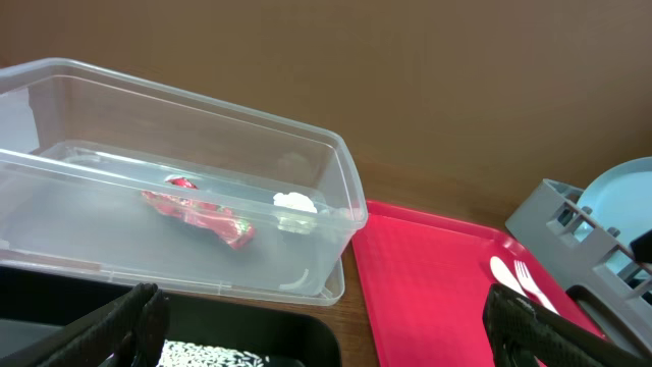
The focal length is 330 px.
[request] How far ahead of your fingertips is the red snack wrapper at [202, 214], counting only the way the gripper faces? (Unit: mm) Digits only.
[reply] 130
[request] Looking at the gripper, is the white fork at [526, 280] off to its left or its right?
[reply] right
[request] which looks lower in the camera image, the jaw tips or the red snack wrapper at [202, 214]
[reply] the jaw tips
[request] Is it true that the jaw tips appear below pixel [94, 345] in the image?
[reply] no
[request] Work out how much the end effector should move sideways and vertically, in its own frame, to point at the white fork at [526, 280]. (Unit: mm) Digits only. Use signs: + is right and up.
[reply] 268, -238
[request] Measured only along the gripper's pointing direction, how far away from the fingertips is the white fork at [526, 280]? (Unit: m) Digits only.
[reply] 0.268
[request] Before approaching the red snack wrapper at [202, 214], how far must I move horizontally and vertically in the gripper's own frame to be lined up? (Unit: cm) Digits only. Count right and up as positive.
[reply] -8.8, -5.0
